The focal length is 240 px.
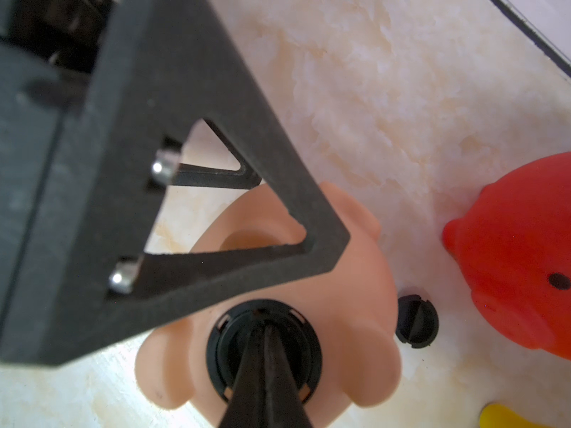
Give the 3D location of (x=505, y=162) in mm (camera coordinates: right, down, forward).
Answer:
(189, -42, 225)

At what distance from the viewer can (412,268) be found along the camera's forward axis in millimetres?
204

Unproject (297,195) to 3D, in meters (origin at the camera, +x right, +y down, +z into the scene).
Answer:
(0.003, -0.005, 0.065)

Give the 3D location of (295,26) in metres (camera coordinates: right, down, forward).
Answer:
(0.008, -0.158, 0.212)

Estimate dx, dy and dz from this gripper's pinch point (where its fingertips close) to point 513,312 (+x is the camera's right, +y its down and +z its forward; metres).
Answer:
(0.132, 0.003, 0.049)

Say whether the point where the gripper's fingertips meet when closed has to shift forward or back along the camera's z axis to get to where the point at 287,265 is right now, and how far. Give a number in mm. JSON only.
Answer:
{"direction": "back", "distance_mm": 22}

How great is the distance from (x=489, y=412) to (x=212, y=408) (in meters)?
0.214

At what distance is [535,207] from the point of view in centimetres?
14.2

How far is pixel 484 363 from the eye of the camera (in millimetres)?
203

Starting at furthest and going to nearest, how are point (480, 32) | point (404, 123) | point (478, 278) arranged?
point (480, 32) > point (404, 123) > point (478, 278)

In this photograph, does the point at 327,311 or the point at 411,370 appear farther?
the point at 411,370

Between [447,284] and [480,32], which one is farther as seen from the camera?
[480,32]

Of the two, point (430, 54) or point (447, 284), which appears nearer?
point (447, 284)

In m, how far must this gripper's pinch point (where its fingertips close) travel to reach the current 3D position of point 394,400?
0.153

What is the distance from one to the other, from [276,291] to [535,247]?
5.39 inches

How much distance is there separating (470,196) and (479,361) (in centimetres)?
12.0

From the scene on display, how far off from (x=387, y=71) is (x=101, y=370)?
0.320m

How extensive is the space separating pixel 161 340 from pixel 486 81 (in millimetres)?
312

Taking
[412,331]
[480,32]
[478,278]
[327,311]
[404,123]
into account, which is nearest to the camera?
[327,311]

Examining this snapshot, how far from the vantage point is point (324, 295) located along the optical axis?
3.57 inches

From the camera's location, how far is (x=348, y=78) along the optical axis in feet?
0.701

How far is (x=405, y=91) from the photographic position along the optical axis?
0.219 m

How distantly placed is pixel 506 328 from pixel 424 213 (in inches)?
3.35

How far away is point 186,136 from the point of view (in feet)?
0.132

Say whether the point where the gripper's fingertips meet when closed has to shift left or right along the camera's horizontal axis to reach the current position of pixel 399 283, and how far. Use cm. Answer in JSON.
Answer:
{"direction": "right", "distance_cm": 9.7}

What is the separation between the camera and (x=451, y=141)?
0.220 metres

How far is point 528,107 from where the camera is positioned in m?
0.234
